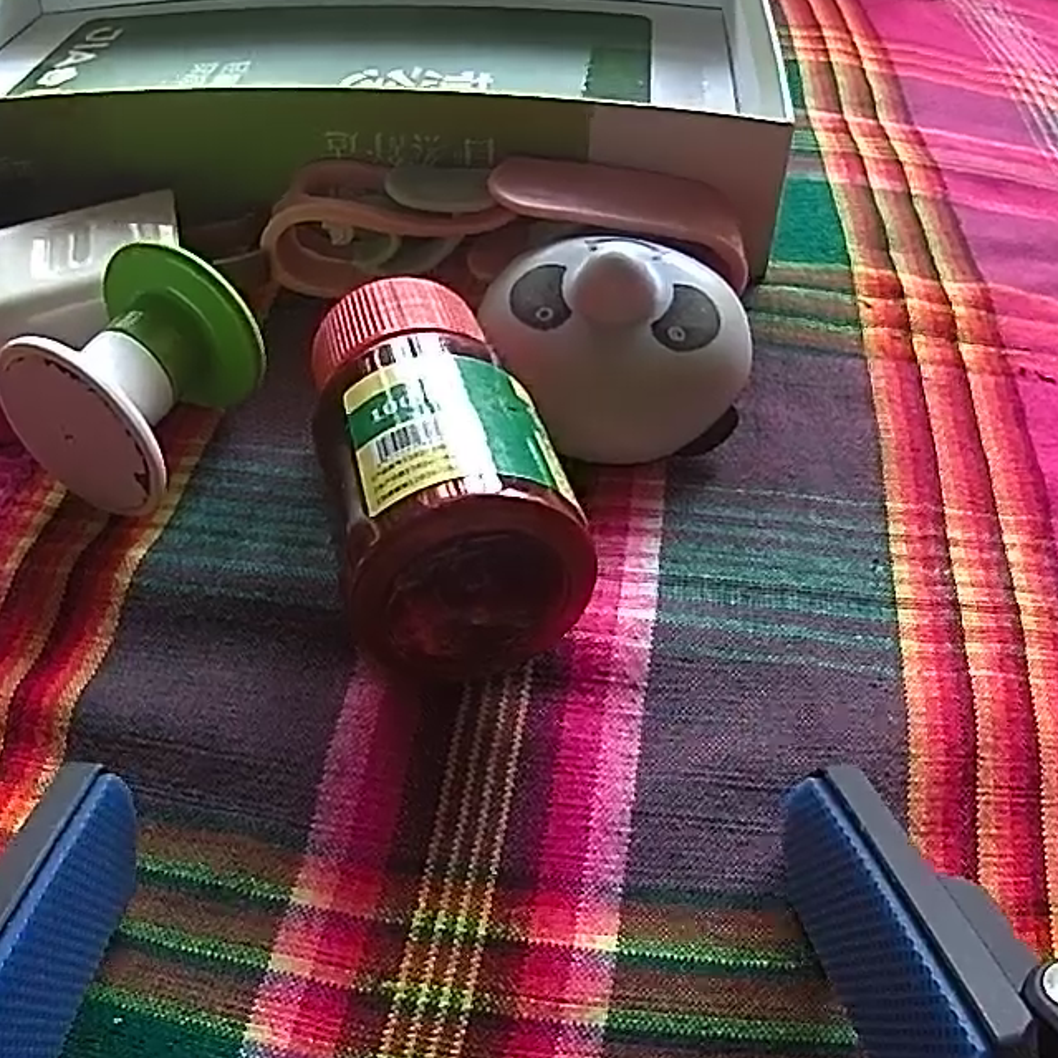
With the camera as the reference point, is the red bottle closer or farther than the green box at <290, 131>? closer
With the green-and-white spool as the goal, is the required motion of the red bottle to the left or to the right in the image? left
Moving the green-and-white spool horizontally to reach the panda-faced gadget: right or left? right
